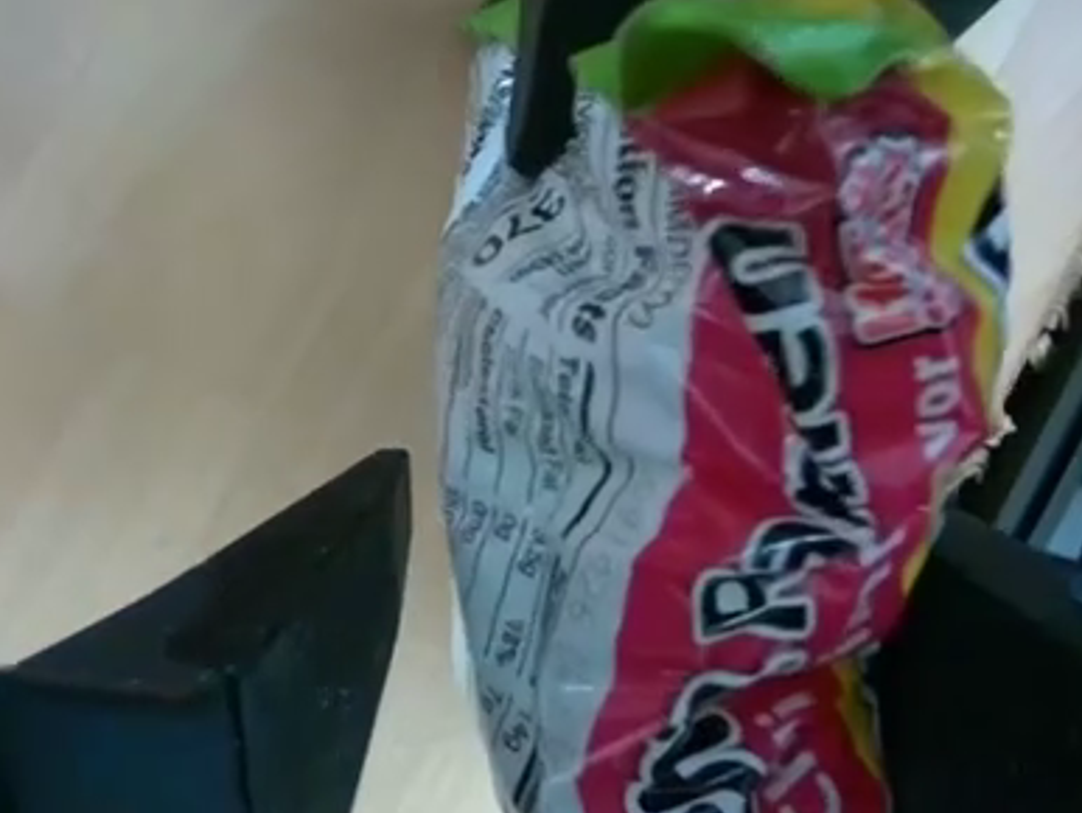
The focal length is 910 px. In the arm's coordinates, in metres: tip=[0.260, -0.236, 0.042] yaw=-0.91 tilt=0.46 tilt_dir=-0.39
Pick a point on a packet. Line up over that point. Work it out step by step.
Packet: at (724, 292)
Spot straight below the gripper: (467, 408)
Offset right in the image ≈ -0.013 m (as if seen from straight overhead; perspective puts the point's pixel right of the landing spot)
Offset up in the image ≈ 0.026 m
Image right, in the arm's axes = (cos(yaw), sin(yaw)) = (cos(-0.91), sin(-0.91)) = (0.614, -0.790)
Image up, in the arm's axes = (-sin(yaw), cos(yaw)) = (0.790, 0.614)
Move = offset right · image right + offset up · image up = -0.013 · (0.614, -0.790) + 0.026 · (0.790, 0.614) = (0.013, 0.026) m
New position = tip + move = (0.260, -0.236) + (0.013, 0.026) = (0.273, -0.210) m
Distance to move = √(0.013² + 0.026²) = 0.029 m
Lined up to begin with (within 0.02 m)? 0.029 ≥ 0.02, so no
